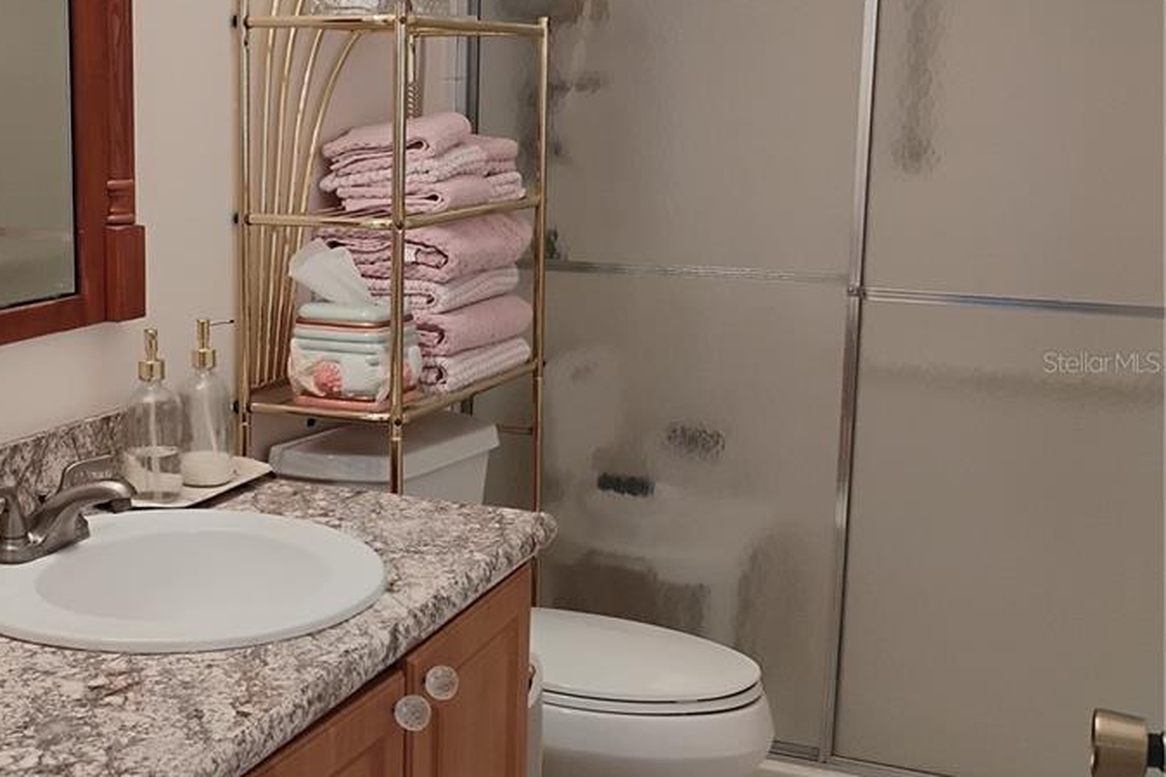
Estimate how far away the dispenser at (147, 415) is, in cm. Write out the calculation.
Edge pixels: (149, 327), (153, 504)
True span ≈ 22.7 cm
Span in pixels = √((153 − 149)² + (504 − 327)²) = 177 px
Focal length ≈ 1680 px
Depth = focal length × true span / span in pixels = 1680 × 22.7 / 177 = 215.5 cm
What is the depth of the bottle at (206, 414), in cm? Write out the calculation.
Edge pixels: (207, 320), (207, 488)
True span ≈ 22.0 cm
Span in pixels = 488 − 320 = 168 px
Depth = focal length × true span / span in pixels = 1680 × 22.0 / 168 = 220.0 cm
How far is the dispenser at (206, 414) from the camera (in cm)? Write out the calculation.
Edge pixels: (207, 320), (207, 488)
True span ≈ 22.1 cm
Span in pixels = 488 − 320 = 168 px
Depth = focal length × true span / span in pixels = 1680 × 22.1 / 168 = 221.0 cm
